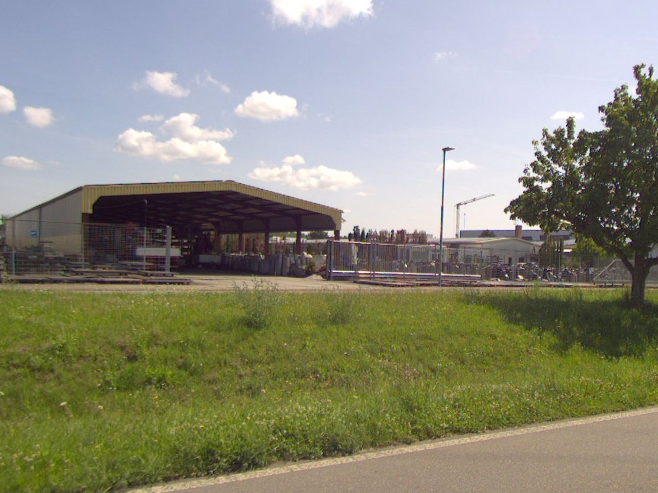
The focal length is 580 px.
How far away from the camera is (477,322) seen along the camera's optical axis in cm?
1044

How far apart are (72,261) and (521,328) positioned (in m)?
20.2

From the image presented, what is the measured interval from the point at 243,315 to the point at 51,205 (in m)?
31.2

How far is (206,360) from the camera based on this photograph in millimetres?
7648

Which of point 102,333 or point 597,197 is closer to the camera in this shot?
point 102,333

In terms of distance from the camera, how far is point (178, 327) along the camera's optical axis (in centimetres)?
833

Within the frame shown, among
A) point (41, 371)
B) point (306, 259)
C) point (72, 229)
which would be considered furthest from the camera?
point (306, 259)

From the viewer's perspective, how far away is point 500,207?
14.0 meters

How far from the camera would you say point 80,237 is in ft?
95.2

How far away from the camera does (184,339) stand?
8.00m

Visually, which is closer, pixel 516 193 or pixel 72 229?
pixel 516 193

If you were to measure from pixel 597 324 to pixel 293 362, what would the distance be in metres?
7.06

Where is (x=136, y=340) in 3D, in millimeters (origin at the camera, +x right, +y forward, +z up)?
(-2459, 7679, -1176)

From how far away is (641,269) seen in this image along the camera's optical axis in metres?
14.0

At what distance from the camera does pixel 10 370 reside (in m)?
6.85

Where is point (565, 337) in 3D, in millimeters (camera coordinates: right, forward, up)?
(4482, 10628, -1664)

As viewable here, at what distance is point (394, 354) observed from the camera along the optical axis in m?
8.79

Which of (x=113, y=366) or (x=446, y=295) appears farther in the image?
(x=446, y=295)

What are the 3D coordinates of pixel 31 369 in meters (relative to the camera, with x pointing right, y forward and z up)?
(-3.39, 6.93, -1.36)

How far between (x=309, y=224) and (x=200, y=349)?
3172 centimetres

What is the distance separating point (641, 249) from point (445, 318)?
20.4 ft

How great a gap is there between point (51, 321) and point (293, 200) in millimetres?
27043

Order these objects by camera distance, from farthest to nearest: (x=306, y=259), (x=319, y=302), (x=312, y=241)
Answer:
1. (x=312, y=241)
2. (x=306, y=259)
3. (x=319, y=302)
